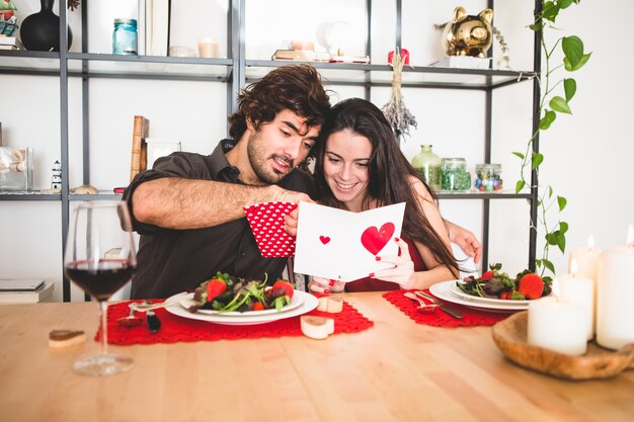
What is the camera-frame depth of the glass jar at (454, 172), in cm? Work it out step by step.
Edges: (456, 157), (456, 191)
Actual size across the line of sight ≈ 18.9 cm
Size in pixels = 191 - 157 = 34 px
Focal length ≈ 530 px
Depth = focal length * actual size / size in pixels = 530 * 18.9 / 34 = 294.6 cm
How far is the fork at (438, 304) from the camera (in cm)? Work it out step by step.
Edges: (414, 291), (462, 319)
Actual size across the line of sight ≈ 12.7 cm
Size in pixels = sqrt((462 - 414)^2 + (319 - 291)^2) = 56 px
Depth = focal length * actual size / size in pixels = 530 * 12.7 / 56 = 120.2 cm
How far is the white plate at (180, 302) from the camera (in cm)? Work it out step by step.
Edges: (165, 309), (317, 307)
Actual size across the line of sight ≈ 29.3 cm
Size in pixels = sqrt((317 - 165)^2 + (309 - 307)^2) = 152 px
Depth = focal length * actual size / size in pixels = 530 * 29.3 / 152 = 102.2 cm
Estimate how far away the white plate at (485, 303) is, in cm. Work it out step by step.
Edges: (431, 285), (522, 310)
Actual size across the line of sight ≈ 20.9 cm
Size in pixels = sqrt((522 - 431)^2 + (310 - 285)^2) = 94 px
Depth = focal length * actual size / size in pixels = 530 * 20.9 / 94 = 117.8 cm
